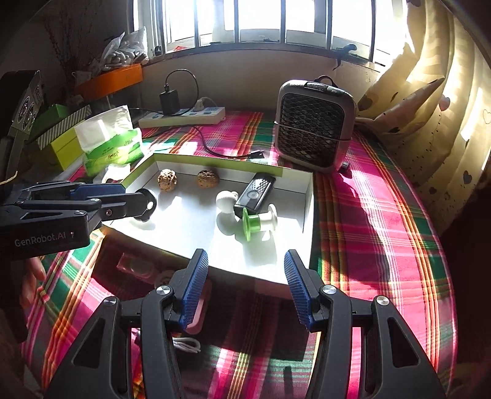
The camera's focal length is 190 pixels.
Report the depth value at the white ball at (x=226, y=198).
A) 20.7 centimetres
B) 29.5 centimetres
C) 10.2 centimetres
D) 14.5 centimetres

A

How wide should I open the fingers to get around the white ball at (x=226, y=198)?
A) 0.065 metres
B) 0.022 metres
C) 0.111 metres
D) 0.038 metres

B

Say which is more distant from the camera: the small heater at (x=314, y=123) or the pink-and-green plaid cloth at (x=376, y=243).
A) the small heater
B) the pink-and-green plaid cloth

A

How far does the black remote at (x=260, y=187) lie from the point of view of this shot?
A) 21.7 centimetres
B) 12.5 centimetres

A

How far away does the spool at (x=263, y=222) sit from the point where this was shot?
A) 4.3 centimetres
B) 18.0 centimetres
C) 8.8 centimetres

B

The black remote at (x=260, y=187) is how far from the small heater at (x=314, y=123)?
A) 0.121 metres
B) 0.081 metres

A

